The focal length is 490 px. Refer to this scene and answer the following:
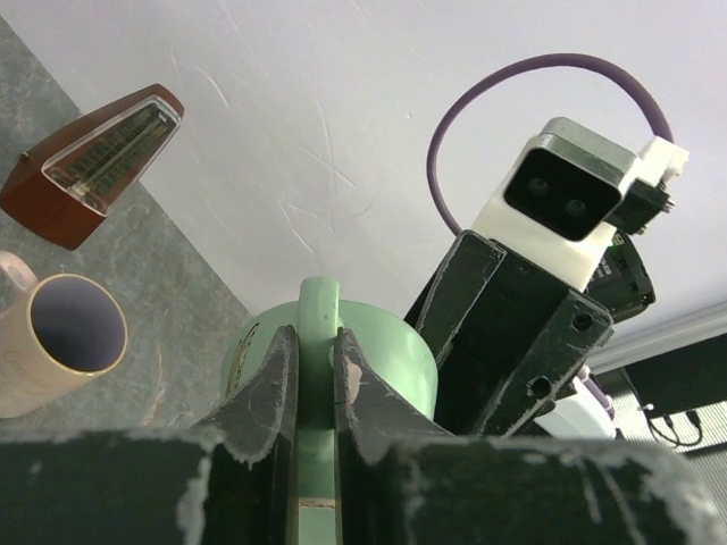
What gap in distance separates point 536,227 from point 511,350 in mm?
58

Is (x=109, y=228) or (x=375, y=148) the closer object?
(x=109, y=228)

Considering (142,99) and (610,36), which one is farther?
(610,36)

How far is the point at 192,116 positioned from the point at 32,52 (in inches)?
8.41

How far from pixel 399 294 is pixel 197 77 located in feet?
1.430

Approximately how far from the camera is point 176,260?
0.683 metres

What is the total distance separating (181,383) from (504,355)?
19.00 inches

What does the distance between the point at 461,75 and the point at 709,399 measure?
692mm

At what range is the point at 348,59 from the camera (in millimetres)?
626

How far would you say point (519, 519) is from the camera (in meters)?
0.031

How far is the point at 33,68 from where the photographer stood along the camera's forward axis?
589 millimetres

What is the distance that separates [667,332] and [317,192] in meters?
0.569

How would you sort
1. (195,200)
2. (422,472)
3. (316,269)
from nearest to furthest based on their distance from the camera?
(422,472) < (195,200) < (316,269)

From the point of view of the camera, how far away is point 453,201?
0.707 m

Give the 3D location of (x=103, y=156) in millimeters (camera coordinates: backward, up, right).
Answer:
(-470, 117, -260)

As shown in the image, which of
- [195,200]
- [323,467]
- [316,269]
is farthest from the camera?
[316,269]

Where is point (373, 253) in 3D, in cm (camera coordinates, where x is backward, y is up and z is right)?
(-76.1, 2.9, 1.3)

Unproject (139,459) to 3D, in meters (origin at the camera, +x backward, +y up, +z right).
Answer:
(-0.031, -0.012, -0.015)

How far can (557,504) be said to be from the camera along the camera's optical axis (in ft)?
0.104

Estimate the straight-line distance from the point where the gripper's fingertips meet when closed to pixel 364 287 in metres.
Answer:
0.643

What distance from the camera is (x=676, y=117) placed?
0.637m

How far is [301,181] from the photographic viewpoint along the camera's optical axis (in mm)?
709

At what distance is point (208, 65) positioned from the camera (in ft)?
2.086

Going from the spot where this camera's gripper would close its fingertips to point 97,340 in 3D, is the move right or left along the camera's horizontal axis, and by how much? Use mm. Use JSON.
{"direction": "left", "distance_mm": 213}

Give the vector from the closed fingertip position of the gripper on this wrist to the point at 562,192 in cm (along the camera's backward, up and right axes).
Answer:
(-6.8, 5.3, 9.8)

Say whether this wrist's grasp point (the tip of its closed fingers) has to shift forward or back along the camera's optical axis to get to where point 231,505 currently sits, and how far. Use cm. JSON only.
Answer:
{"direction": "back", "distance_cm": 11.2}

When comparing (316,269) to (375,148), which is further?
(316,269)
